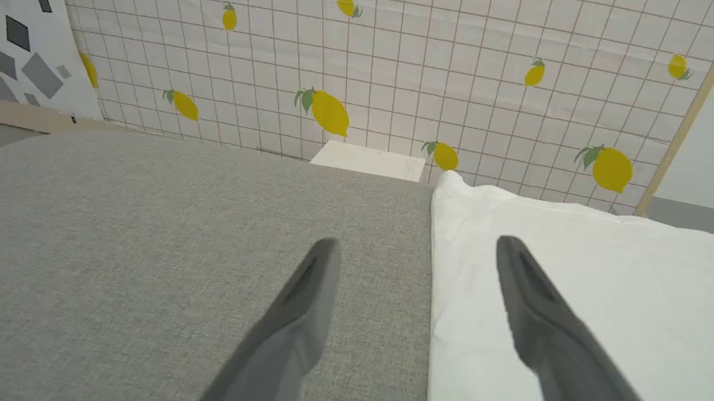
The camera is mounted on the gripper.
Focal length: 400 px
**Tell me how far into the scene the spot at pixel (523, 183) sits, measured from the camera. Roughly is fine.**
Approximately 79 cm.

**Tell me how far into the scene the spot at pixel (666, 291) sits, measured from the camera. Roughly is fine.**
Approximately 23 cm.

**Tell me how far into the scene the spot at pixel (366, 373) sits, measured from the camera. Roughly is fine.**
Approximately 18 cm.

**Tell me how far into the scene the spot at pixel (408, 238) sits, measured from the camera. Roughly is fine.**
Approximately 27 cm.

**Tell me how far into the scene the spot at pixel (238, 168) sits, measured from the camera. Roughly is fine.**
Approximately 34 cm.

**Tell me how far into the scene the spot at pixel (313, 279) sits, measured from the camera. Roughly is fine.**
Approximately 10 cm.

